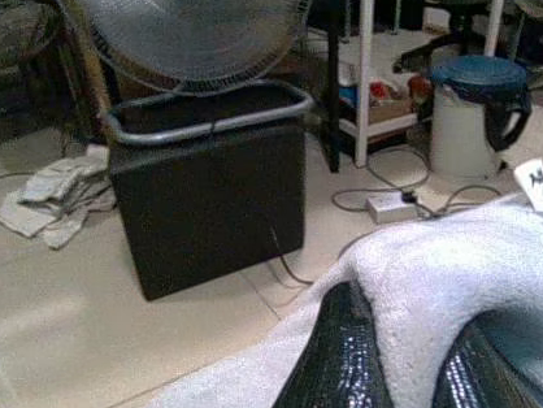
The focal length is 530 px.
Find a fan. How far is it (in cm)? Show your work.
Pixel: (192, 18)
Edge pixels: (69, 20), (304, 20)
Size in the image = 304 - 69 = 235 px
Real size: about 40.8 cm
Depth = focal length * real size / size in the image = 530 * 40.8 / 235 = 92.0 cm
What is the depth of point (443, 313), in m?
0.07
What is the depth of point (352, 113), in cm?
150.3
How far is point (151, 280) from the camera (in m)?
1.04
